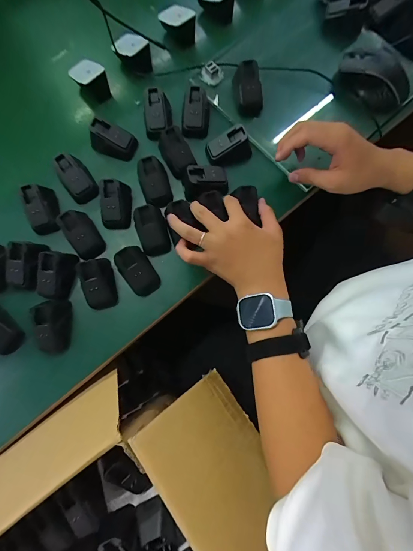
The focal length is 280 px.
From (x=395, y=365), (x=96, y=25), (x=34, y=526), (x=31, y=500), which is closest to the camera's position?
(x=395, y=365)

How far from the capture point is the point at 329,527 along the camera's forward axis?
0.669 ft

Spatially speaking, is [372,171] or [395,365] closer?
[395,365]

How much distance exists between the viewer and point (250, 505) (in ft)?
1.068

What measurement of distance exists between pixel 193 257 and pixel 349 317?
21.5cm

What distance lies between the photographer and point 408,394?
0.655 ft

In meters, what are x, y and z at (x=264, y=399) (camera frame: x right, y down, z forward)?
(0.069, 0.147, 0.337)

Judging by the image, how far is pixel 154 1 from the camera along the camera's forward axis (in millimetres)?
681

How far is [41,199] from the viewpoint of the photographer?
412mm

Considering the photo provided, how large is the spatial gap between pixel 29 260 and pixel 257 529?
1.436 ft

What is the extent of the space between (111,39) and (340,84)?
14.98 inches

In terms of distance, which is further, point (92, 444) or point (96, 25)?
point (96, 25)

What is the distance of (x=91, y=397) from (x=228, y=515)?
0.701 feet

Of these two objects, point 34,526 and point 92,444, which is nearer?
point 92,444

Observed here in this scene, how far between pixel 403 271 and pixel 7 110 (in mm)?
912

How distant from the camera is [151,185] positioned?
0.418 metres

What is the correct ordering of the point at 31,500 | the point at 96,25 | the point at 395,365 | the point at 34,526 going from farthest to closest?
the point at 96,25, the point at 34,526, the point at 31,500, the point at 395,365

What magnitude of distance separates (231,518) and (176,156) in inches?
18.25

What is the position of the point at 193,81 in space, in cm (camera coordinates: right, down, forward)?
(-2.1, -33.1, 48.6)

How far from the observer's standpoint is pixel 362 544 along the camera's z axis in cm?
18.3

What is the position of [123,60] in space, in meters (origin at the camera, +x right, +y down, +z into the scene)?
(-0.143, -0.371, 0.490)

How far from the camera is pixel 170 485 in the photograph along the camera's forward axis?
0.289 meters

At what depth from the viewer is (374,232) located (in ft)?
1.448
